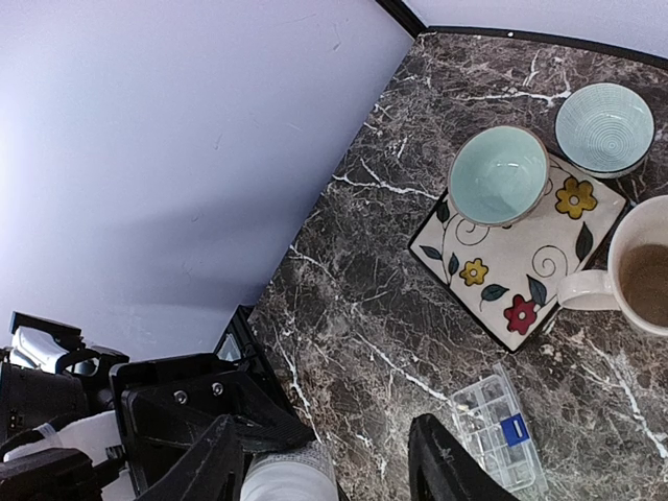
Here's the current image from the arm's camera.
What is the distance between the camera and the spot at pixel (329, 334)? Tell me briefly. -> The spot at pixel (329, 334) has a depth from the camera of 0.555 metres.
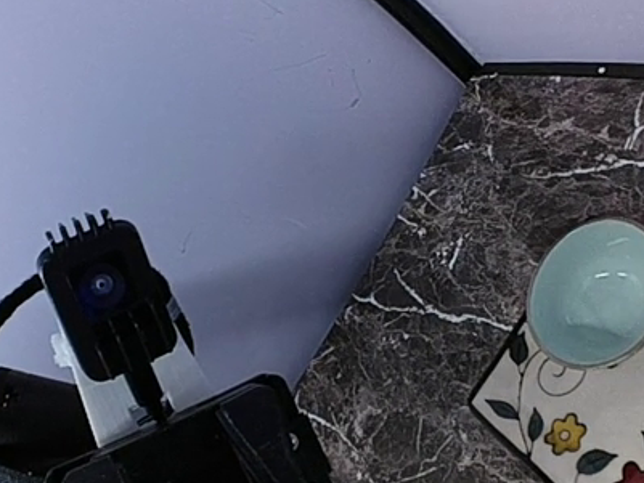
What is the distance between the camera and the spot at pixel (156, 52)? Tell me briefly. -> The spot at pixel (156, 52) has a depth from the camera of 0.587 metres.
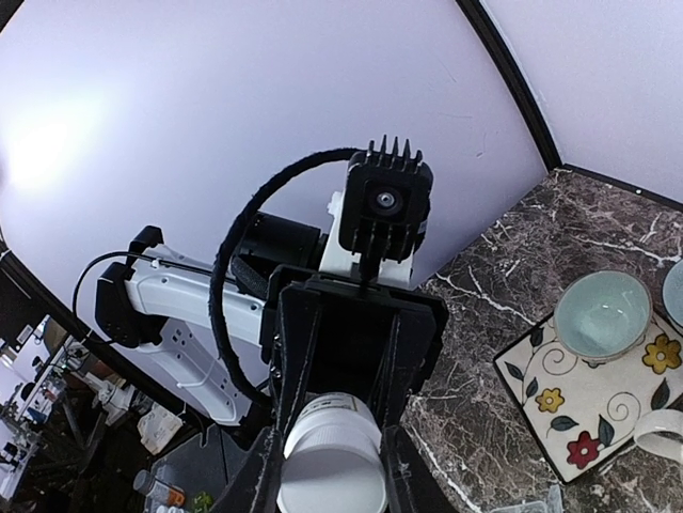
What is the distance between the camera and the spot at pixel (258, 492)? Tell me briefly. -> The spot at pixel (258, 492) has a depth from the camera of 0.064 metres.
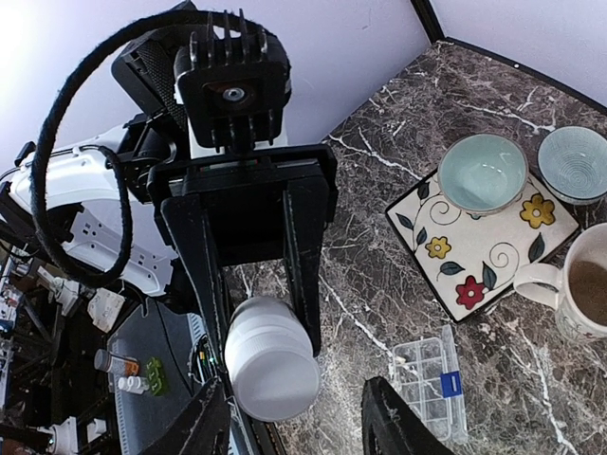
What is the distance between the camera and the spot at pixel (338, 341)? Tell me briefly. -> The spot at pixel (338, 341) has a depth from the camera of 0.449 metres.
